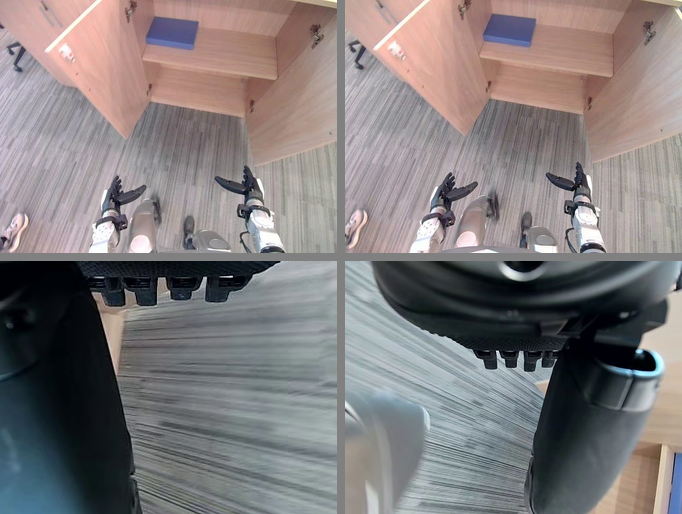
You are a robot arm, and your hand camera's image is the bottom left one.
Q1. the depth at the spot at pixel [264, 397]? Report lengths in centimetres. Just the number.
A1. 63

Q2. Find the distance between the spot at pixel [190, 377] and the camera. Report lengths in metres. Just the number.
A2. 0.77

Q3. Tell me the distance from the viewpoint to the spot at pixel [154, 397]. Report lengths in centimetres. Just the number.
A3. 84

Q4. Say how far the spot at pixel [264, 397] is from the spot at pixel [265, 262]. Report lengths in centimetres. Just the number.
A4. 60

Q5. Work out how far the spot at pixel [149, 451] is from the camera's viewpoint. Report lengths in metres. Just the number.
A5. 0.84

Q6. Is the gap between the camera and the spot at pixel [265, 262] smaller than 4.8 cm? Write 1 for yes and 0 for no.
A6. 0

